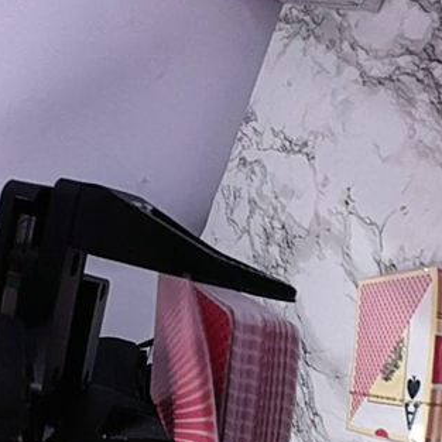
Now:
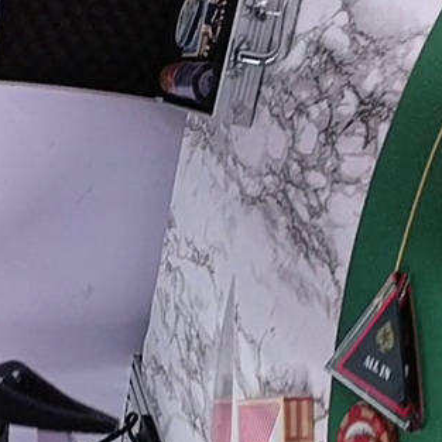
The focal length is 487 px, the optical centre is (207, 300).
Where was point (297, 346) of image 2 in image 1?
[440, 223]
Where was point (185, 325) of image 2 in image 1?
[264, 218]
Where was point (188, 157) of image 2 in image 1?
[281, 50]
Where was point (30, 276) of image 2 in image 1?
[83, 158]
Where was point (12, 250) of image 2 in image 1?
[68, 127]
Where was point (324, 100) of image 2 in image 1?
out of view
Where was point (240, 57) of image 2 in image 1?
out of view
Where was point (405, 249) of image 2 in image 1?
out of view
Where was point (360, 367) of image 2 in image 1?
out of view
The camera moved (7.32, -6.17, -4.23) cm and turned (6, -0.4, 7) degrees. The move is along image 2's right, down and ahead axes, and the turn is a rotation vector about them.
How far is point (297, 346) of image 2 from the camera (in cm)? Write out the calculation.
In image 1: (440, 223)
Lens distortion: too large to triangulate
Estimated depth: about 29.7 cm
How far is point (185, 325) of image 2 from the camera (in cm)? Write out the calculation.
In image 1: (264, 218)
Lens distortion: small
Without the rotation = (264, 218) rotated by (-6, 0.4, -7) degrees = (259, 263)
Parallax in x = 259 - 185 = 74 px
Pixels from centre = 259 - 207 = 52 px
Depth = (focal length * move right - pixels from centre * move ahead) / parallax = (487 * 7.32 - 52 * (-4.23)) / 74 = (3564.84 - (-219.96)) / 74 = 3784.8 / 74 = 51.1 cm
